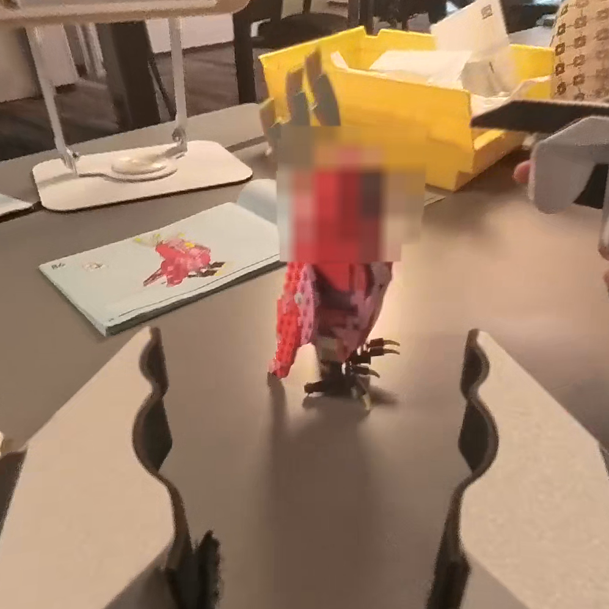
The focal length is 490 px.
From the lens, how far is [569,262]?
42.8 cm

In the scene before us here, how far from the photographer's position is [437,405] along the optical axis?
28.3 centimetres

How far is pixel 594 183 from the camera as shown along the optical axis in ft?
0.977

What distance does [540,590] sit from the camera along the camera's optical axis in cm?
6.0

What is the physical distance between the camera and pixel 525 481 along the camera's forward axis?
0.078 m

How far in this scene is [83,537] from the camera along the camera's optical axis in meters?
0.069

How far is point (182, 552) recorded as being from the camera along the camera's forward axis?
7.0cm

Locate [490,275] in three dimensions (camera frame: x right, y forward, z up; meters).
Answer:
(0.154, 0.411, 0.021)

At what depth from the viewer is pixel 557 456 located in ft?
0.275

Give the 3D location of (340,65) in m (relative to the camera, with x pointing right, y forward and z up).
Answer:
(0.044, 0.635, 0.276)

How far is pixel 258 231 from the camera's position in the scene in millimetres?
475
